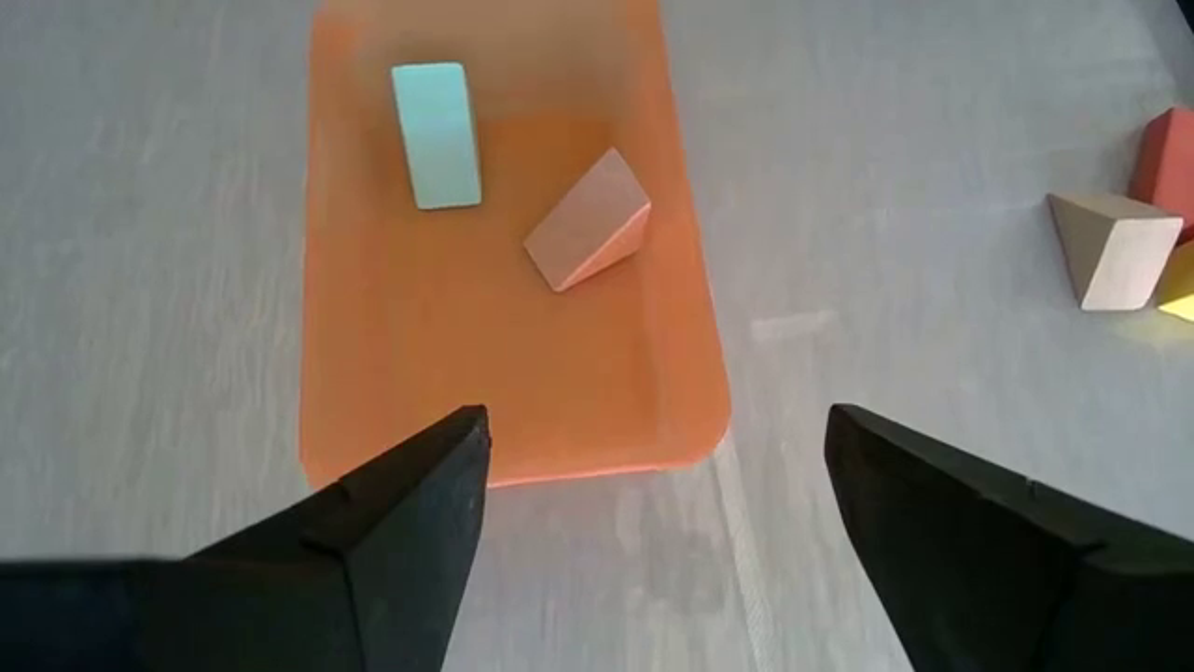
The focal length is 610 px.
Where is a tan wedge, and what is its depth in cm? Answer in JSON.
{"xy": [588, 221], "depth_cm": 24.5}
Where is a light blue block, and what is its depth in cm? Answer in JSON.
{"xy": [435, 133], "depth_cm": 25.0}
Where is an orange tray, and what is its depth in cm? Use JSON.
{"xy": [504, 404], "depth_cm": 24.6}
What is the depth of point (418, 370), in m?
0.248
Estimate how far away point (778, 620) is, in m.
0.227
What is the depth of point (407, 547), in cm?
7.2
